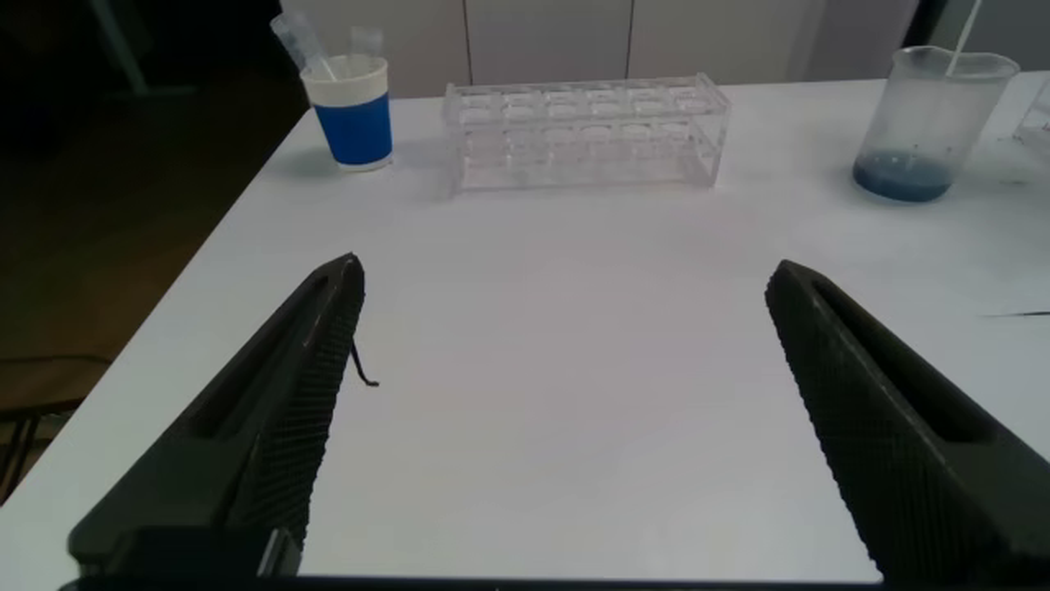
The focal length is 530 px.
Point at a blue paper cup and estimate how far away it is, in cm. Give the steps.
Position in the image: (348, 99)
Endpoints: (342, 56), (350, 169)
Span in the image = √((350 - 342)² + (169 - 56)²) = 113 px
Actual span ≈ 10.5 cm
Distance = focal length × actual span / span in the image = 530 × 10.5 / 113 = 49.2 cm
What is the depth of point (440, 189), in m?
0.486
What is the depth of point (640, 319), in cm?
34.8
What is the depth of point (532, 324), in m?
0.350
